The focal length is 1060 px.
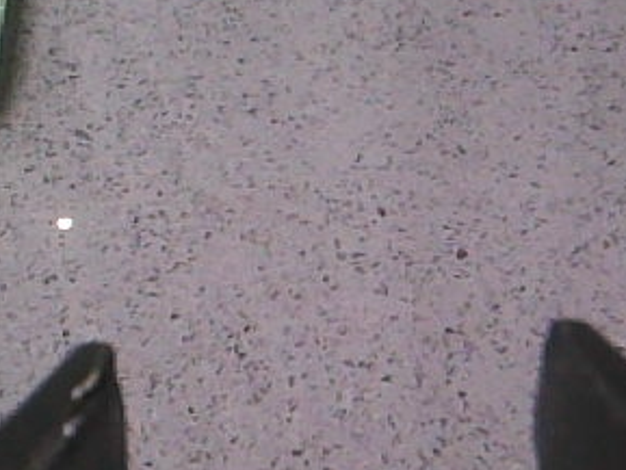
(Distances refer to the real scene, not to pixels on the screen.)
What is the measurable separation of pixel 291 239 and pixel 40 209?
78 mm

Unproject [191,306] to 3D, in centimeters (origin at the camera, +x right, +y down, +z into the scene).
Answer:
(-3.4, 2.0, 30.4)

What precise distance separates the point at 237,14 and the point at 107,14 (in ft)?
0.149

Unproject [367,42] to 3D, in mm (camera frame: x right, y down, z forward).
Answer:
(18, -64, 353)

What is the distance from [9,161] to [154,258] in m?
0.061

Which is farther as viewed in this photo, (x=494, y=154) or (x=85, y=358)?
(x=494, y=154)

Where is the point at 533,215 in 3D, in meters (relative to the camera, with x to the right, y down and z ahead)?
(0.065, -0.006, 0.313)

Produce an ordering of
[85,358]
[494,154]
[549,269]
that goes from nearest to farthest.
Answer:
[85,358] < [549,269] < [494,154]

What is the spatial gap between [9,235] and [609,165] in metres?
0.181

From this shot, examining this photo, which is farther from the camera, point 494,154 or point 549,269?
point 494,154

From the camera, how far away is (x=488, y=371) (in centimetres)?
28.9

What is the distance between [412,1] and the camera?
36.2 centimetres

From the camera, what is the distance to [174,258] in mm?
312

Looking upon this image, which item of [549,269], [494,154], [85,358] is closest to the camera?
[85,358]

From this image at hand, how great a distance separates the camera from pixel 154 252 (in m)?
0.314

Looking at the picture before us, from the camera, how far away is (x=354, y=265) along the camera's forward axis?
30.8 cm

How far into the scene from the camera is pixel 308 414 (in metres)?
0.286

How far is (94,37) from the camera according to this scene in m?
0.361

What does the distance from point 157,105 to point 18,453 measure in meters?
0.261

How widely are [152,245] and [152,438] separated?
0.058m

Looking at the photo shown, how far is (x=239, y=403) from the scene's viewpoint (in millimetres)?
288

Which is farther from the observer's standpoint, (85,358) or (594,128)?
(594,128)

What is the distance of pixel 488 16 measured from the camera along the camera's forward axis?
1.168ft
